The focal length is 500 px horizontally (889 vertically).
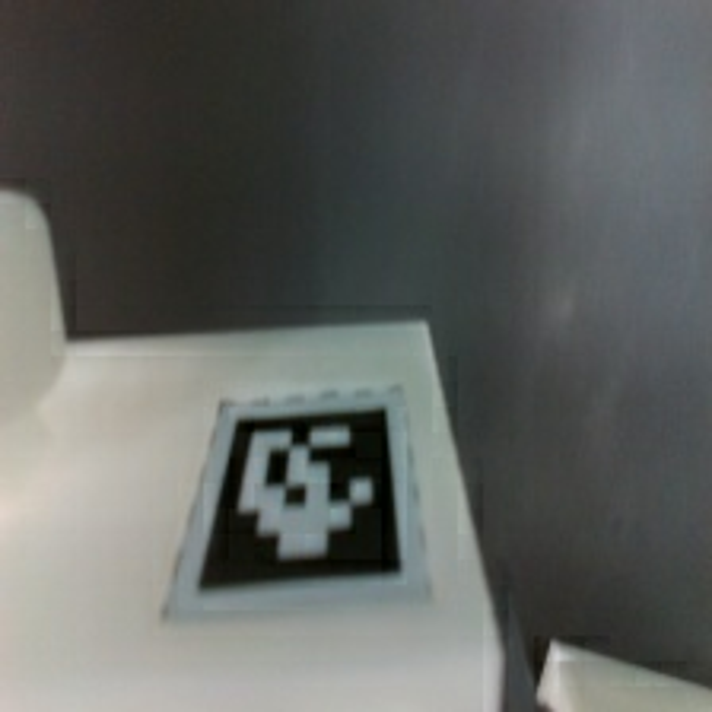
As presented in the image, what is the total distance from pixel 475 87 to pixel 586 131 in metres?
0.034

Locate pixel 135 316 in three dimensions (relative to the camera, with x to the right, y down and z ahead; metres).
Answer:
(-0.065, -0.006, 0.145)

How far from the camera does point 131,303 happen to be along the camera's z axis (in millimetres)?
144

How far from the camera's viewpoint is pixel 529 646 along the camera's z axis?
18.4 centimetres

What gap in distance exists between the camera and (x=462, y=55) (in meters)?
0.138

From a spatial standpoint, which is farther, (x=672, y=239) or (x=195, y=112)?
(x=672, y=239)

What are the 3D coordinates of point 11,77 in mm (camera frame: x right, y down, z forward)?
(-90, -39, 129)

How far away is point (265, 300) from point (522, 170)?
0.257 ft

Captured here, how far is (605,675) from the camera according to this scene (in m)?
0.184

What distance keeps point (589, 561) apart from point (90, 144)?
175 millimetres

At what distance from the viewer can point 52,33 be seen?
128 mm

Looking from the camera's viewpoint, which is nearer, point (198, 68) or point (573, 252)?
point (198, 68)

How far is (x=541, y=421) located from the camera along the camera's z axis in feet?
0.540

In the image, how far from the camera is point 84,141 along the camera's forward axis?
0.134m

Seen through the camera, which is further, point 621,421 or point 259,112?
point 621,421

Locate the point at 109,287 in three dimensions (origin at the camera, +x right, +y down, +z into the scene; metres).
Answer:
(-0.071, -0.010, 0.142)

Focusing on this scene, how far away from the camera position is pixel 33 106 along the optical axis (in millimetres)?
131

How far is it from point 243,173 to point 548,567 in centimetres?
12.7

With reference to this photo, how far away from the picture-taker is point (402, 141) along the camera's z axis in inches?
5.57

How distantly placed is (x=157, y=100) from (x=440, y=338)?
0.089m

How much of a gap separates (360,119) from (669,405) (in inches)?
4.58
